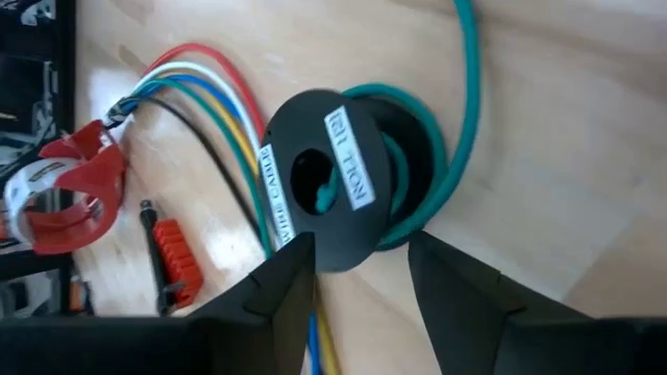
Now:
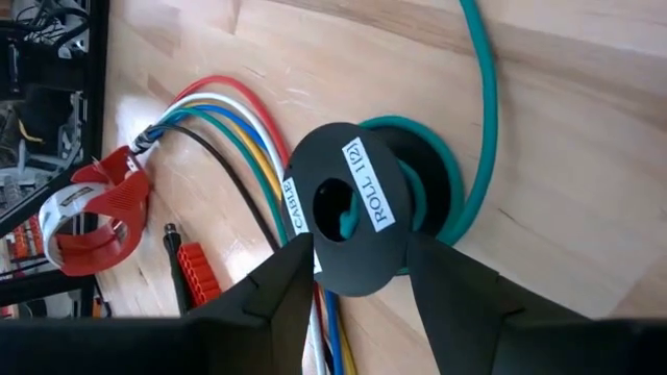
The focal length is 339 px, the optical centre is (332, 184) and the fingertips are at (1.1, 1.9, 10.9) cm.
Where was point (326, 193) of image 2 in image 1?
[304, 163]
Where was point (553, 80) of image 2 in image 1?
[538, 42]
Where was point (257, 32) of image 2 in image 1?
out of view
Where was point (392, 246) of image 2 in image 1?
[371, 223]
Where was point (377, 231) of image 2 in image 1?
[355, 208]
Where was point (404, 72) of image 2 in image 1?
[385, 37]
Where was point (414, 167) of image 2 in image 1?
[397, 139]
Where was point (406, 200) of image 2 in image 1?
[388, 177]
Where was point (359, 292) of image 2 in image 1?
[337, 267]
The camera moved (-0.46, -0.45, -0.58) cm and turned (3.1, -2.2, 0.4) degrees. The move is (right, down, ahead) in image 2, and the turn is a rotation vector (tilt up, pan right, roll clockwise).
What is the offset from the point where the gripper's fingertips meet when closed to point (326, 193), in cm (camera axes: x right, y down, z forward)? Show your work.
In image 1: (304, 163)
Lens distortion: small, but the shift is too small to rely on once the turn is undone
Depth ≈ 14.0 cm
Right of the camera = (x − centre x) × depth / focal length = (326 − 332) × 14.0 / 339 = -0.2 cm
Down from the camera = (y − centre y) × depth / focal length = (193 − 184) × 14.0 / 339 = 0.4 cm
Offset = (right, down, depth) − fingertips = (-0.2, 0.4, 14.0) − (1.1, 1.9, 10.9) = (-1.3, -1.5, 3.1) cm
Would closing now pinch that exact spot? no
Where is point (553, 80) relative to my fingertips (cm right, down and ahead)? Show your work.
In image 1: (538, 42)
Lens distortion: small
Without the rotation = (538, 42) rotated by (-3.1, 2.2, -0.4) degrees = (551, 59)
Parallax in y = 59 − 80 = -21 px
Pixels from centre = 59 − 184 = -125 px
Depth = (focal length × move down − pixels from centre × move ahead) / parallax = (339 × (-0.45) − (-125) × (-0.58)) / (-21) = (-152.55 − 72.5) / (-21) = -225.05 / (-21) = 10.7 cm
Right of the camera = (x − centre x) × depth / focal length = (553 − 332) × 10.7 / 339 = 7.0 cm
Down from the camera = (y − centre y) × depth / focal length = (80 − 184) × 10.7 / 339 = -3.3 cm
Offset = (right, down, depth) − fingertips = (7.0, -3.3, 10.7) − (1.1, 1.9, 10.9) = (5.9, -5.2, -0.2) cm
Would closing now pinch that exact spot? no
